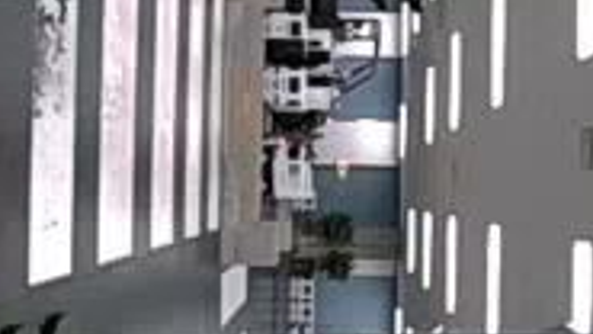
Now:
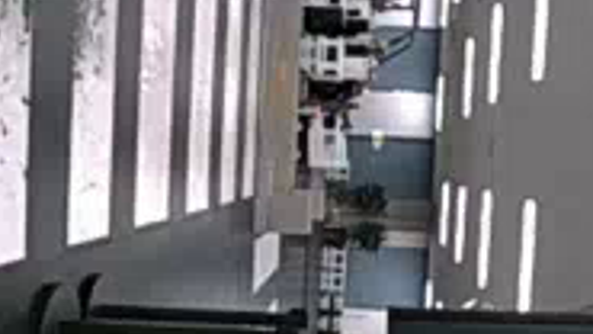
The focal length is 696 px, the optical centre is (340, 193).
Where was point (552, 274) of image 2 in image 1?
[519, 297]
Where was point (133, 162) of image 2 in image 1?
[95, 198]
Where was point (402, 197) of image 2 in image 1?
[369, 225]
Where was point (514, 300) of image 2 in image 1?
[482, 324]
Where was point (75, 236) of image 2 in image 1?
[37, 275]
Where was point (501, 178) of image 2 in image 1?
[465, 203]
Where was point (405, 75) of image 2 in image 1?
[368, 104]
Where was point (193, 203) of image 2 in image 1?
[158, 238]
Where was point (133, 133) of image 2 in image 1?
[94, 169]
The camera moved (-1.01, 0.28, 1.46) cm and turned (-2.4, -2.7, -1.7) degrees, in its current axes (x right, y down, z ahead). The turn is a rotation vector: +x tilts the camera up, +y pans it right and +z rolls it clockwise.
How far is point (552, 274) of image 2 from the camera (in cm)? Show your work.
Same point in image 1: (519, 297)
Lens distortion: small
Corrected for the turn = (519, 297) rotated by (2.4, 2.7, 1.7) degrees = (551, 274)
Shift in x = 551 − 552 = -1 px, too small to triangulate
Estimated depth ≈ 567.1 cm
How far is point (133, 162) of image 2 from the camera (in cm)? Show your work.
Same point in image 1: (95, 198)
Lens distortion: small
Corrected for the turn = (95, 198) rotated by (2.4, 2.7, 1.7) degrees = (132, 162)
Shift in x = 132 − 133 = -1 px, too small to triangulate
Estimated depth ≈ 322.0 cm
